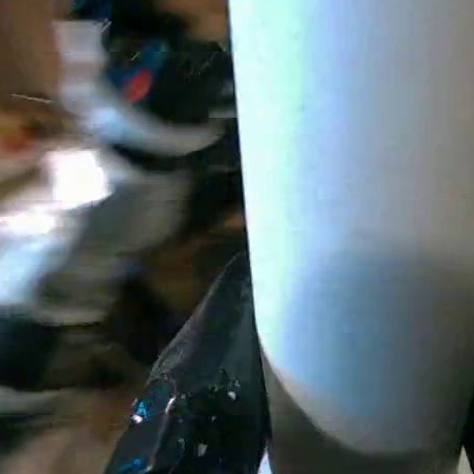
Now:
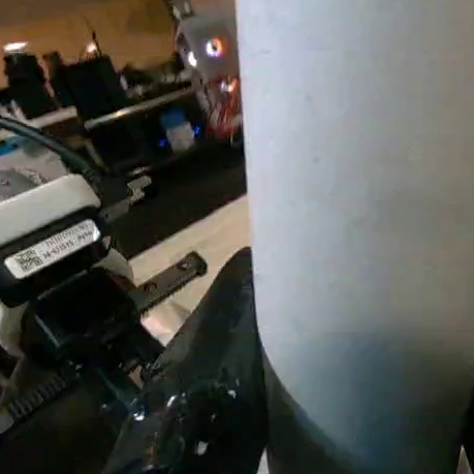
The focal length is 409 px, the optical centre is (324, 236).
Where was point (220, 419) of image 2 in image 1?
on the gripper
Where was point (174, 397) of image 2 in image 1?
on the gripper
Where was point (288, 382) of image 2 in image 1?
moved
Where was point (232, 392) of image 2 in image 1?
on the gripper
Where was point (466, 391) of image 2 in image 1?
on the gripper
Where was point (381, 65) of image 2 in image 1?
out of view
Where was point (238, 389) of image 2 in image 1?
on the gripper
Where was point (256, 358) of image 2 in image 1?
on the gripper
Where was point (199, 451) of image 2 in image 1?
on the gripper
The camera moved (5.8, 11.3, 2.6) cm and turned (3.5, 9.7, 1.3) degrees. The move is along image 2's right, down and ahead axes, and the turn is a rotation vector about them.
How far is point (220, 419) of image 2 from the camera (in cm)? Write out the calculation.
In image 1: it moves with the camera, so can't triangulate
Depth by eye ≈ 5.9 cm
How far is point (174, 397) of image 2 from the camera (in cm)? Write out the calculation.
In image 1: it moves with the camera, so can't triangulate
Depth by eye ≈ 5.7 cm
